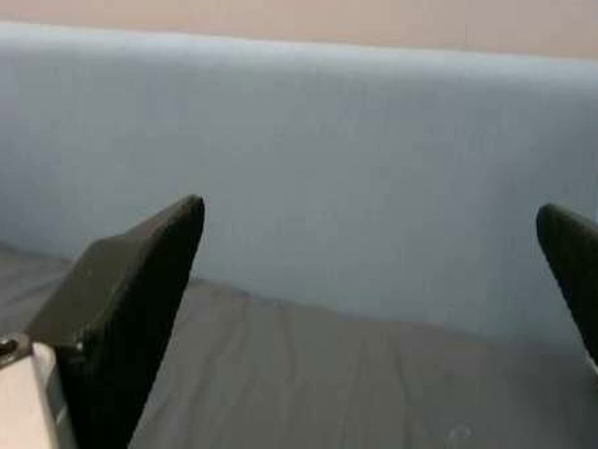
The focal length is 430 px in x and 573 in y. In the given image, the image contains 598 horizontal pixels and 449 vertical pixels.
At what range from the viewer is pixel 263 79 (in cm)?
80.8

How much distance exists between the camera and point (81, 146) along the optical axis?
3.057 feet

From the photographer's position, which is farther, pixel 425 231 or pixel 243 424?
pixel 425 231

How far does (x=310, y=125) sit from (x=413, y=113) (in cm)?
18.9

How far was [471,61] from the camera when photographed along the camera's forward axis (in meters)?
0.729

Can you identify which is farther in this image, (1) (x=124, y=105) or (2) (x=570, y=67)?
(1) (x=124, y=105)

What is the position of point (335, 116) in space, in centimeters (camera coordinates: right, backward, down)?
(6.8, -78.2, -14.8)

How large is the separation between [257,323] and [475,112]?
45.5cm

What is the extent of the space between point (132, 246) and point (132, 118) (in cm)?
85.6

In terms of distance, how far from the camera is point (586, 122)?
0.672 meters

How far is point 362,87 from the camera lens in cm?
76.3

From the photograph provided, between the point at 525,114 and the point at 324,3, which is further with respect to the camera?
the point at 324,3

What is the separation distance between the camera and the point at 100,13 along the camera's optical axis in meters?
1.016

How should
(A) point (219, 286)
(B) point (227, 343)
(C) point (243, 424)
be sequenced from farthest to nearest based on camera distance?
(A) point (219, 286) → (B) point (227, 343) → (C) point (243, 424)

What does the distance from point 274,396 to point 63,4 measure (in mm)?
893

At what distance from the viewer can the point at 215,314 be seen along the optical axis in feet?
2.379

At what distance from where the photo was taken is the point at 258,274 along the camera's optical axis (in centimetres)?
86.7

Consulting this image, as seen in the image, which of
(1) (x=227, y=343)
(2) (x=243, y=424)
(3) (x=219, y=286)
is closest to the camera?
(2) (x=243, y=424)

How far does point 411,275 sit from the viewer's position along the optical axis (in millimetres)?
786

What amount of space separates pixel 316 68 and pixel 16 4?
776 millimetres

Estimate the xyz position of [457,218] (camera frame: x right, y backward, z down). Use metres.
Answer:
(0.285, -0.750, -0.008)

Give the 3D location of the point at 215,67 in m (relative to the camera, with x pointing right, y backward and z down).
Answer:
(-0.156, -0.829, -0.224)

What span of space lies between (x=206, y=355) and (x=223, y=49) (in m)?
0.444
